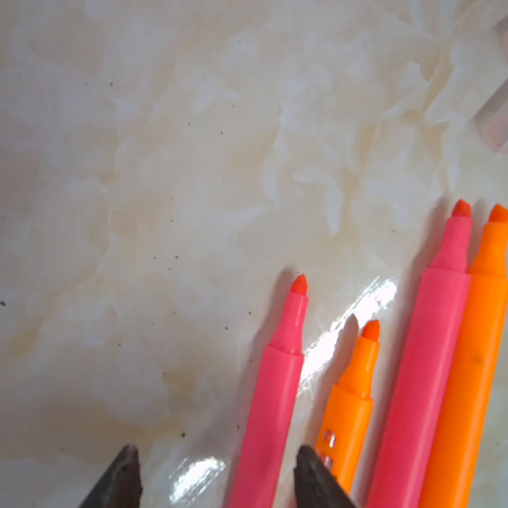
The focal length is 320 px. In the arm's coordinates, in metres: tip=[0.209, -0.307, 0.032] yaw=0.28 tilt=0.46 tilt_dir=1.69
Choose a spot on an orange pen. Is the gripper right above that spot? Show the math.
Orange pen: at (350, 407)
Spot straight below the gripper: (206, 424)
Error right in the image ≈ 0.051 m
Error up in the image ≈ 0.009 m
Image right, in the arm's axes = (cos(yaw), sin(yaw)) = (cos(0.28), sin(0.28)) = (0.961, 0.276)
Image up, in the arm's axes = (-sin(yaw), cos(yaw)) = (-0.276, 0.961)
Move = error right · image right + error up · image up = 0.051 · (0.961, 0.276) + 0.009 · (-0.276, 0.961) = (0.047, 0.023) m
Target = tip + move = (0.209, -0.307) + (0.047, 0.023) = (0.256, -0.284) m
Length of the move = √(0.047² + 0.023²) = 0.052 m
Lined up (within 0.02 m)? 0.052 ≥ 0.02, so no
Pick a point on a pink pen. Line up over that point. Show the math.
Pink pen: at (268, 421)
Spot straight below the gripper: (206, 424)
Error right in the image ≈ 0.021 m
Error up in the image ≈ 0.005 m
Image right, in the arm's axes = (cos(yaw), sin(yaw)) = (cos(0.28), sin(0.28)) = (0.961, 0.276)
Image up, in the arm's axes = (-sin(yaw), cos(yaw)) = (-0.276, 0.961)
Move = error right · image right + error up · image up = 0.021 · (0.961, 0.276) + 0.005 · (-0.276, 0.961) = (0.019, 0.011) m
Target = tip + move = (0.209, -0.307) + (0.019, 0.011) = (0.228, -0.296) m
Length of the move = √(0.019² + 0.011²) = 0.022 m
Lined up already (within 0.02 m)? 0.022 ≥ 0.02, so no
